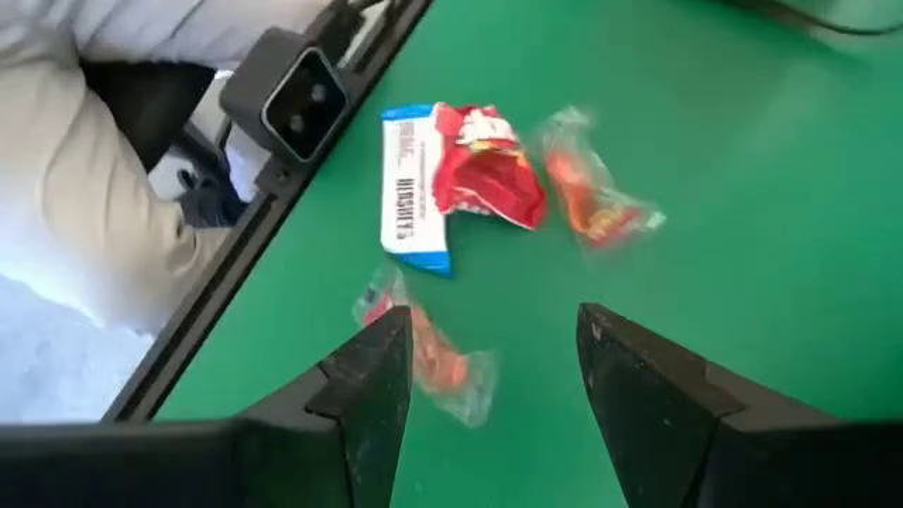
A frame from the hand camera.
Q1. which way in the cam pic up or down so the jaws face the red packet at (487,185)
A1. For the fingers to point right at the red packet at (487,185), the wrist-cam view says move up.

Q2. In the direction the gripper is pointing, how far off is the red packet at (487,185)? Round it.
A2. The approach-axis offset between the TCP and the red packet at (487,185) is 10 centimetres.

